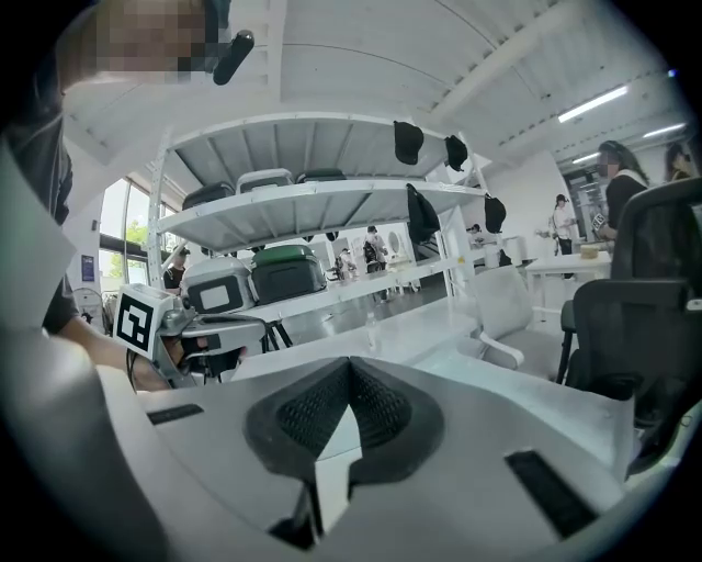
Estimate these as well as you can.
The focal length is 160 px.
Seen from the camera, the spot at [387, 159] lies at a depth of 1142 mm.
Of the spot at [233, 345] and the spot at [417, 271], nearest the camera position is the spot at [233, 345].
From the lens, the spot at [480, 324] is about 855 mm away.
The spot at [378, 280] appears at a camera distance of 656 mm.
